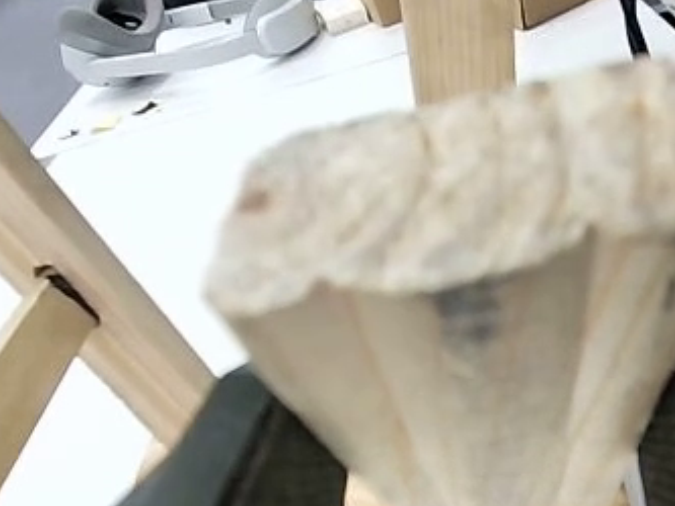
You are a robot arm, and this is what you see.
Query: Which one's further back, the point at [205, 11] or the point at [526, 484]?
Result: The point at [205, 11]
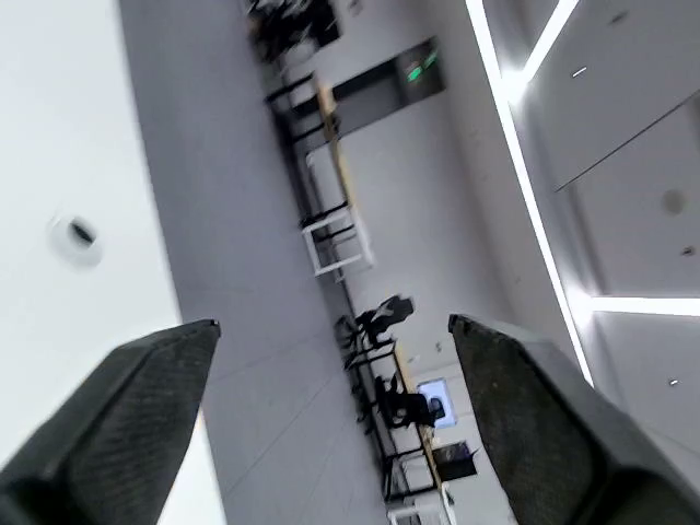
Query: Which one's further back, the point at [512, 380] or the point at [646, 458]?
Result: The point at [512, 380]
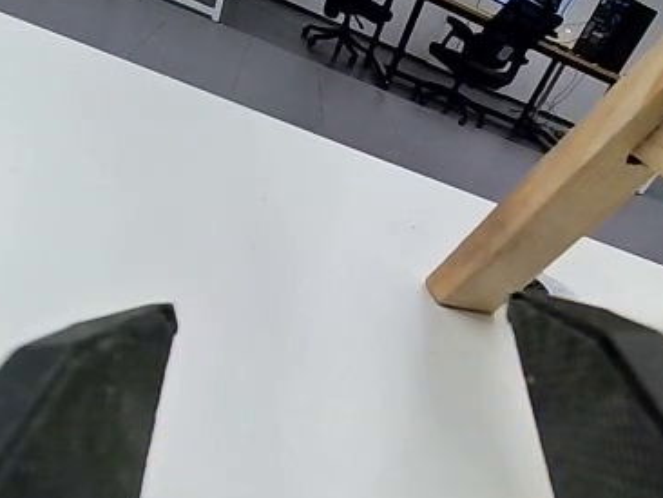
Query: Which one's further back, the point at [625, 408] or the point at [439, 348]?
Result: The point at [439, 348]
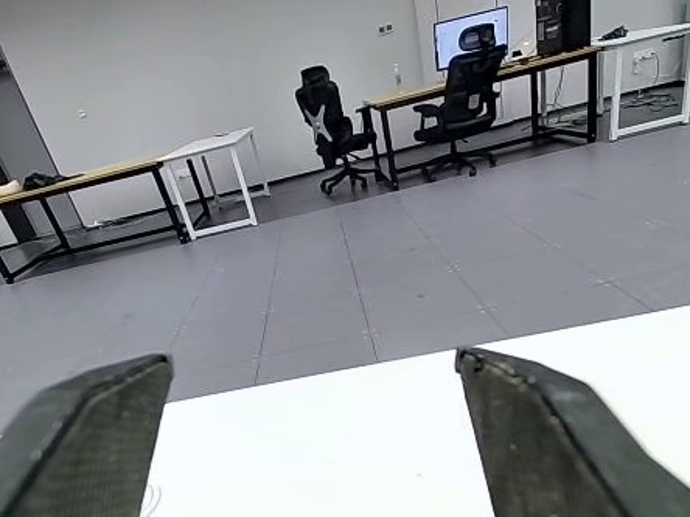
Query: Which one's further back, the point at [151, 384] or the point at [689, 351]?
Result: The point at [689, 351]
